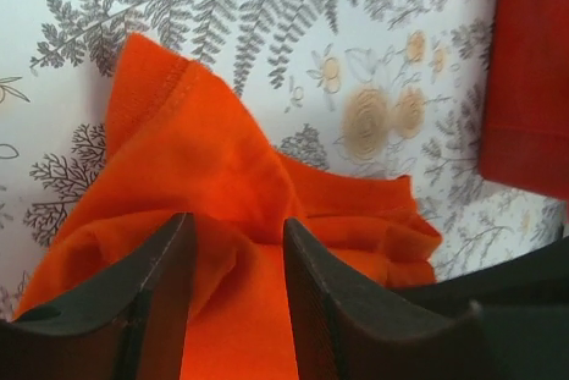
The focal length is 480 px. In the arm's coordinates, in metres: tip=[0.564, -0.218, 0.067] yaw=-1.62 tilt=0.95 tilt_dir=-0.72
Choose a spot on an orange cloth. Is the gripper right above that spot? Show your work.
Orange cloth: at (188, 149)
Going straight down, the gripper lands at: (194, 210)
Gap right in the picture ~ -0.005 m
Gap up in the picture ~ 0.022 m
Picture right, in the arm's axes = (cos(yaw), sin(yaw)) = (cos(-1.62), sin(-1.62)) = (-0.049, -0.999)
Picture up, in the arm's axes = (-sin(yaw), cos(yaw)) = (0.999, -0.049)
Move = gap right * picture right + gap up * picture up = -0.005 * (-0.049, -0.999) + 0.022 * (0.999, -0.049) = (0.022, 0.004) m
Goal = tip + move = (0.564, -0.218) + (0.022, 0.004) = (0.586, -0.214) m
Distance to move = sqrt(0.022**2 + 0.004**2) = 0.022 m
Lined up (within 0.02 m)? 0.022 >= 0.02, so no
